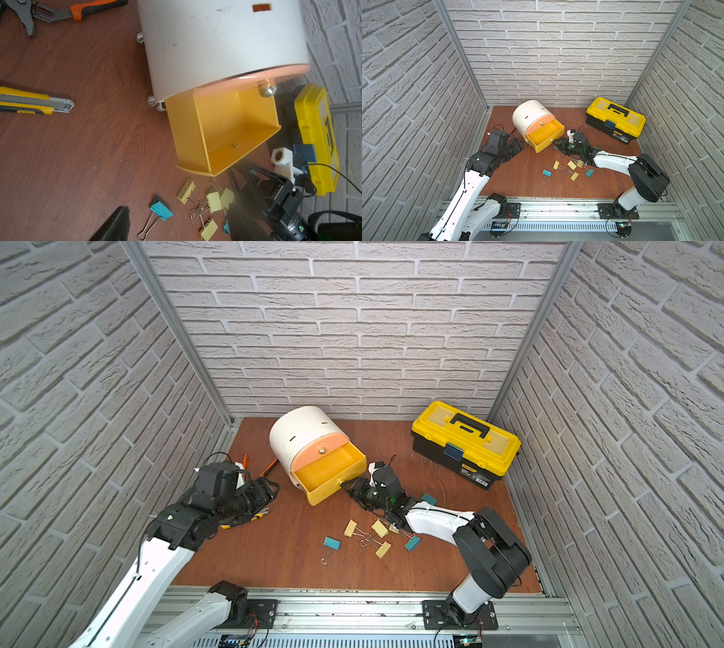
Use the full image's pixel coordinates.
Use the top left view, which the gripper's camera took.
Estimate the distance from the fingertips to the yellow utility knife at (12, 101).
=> The gap is 26.5 centimeters.
